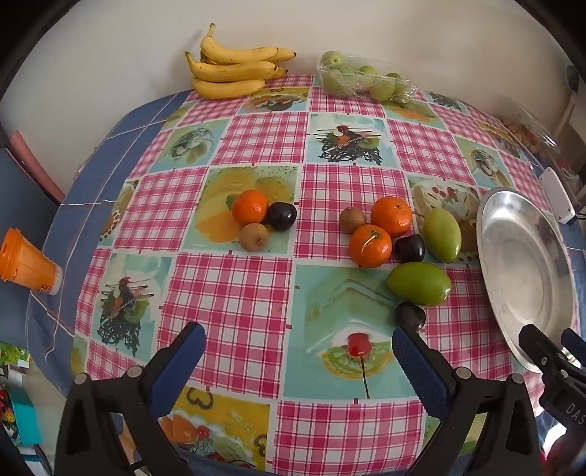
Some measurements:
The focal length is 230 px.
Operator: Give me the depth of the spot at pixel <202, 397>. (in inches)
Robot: Around 6.0 in.
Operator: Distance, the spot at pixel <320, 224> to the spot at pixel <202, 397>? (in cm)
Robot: Around 19.5 cm.
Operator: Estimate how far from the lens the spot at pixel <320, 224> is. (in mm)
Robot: Around 218 mm.
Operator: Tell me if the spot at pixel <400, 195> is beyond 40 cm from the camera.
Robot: No.
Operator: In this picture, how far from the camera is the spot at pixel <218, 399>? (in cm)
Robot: Around 15.3 cm.
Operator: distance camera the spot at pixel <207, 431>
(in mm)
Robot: Around 139 mm.
